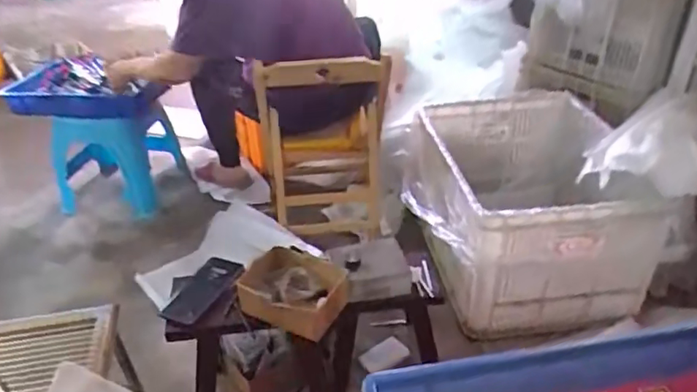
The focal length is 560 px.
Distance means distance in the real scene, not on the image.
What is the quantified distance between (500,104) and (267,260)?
0.94 metres

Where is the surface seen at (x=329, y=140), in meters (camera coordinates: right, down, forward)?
(-0.050, -0.151, 1.497)

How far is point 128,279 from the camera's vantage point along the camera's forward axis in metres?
1.46

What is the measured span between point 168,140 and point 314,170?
0.54 metres

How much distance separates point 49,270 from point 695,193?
5.207 ft

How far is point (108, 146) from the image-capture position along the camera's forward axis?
62.98 inches

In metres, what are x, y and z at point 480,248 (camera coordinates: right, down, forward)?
(0.277, 0.110, 1.167)

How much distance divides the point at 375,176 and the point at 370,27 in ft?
3.05

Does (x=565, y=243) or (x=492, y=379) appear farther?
(x=565, y=243)

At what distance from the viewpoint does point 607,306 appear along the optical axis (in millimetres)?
1244

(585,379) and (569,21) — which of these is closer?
(585,379)

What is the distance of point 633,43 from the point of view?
1595 millimetres

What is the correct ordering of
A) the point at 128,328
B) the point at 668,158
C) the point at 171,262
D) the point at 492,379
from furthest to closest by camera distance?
the point at 171,262
the point at 128,328
the point at 668,158
the point at 492,379

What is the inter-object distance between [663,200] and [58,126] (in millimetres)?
1581

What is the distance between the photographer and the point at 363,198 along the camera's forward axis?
1591 millimetres

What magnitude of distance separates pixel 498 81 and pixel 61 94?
4.770 feet

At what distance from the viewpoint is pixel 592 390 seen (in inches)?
23.53

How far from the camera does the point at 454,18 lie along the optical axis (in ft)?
7.48

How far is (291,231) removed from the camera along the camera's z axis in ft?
5.06

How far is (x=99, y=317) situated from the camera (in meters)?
0.93

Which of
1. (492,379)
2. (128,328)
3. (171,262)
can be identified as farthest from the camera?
(171,262)

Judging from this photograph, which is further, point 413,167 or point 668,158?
point 413,167

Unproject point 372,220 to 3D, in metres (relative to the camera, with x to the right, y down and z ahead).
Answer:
(0.069, 0.071, 1.602)
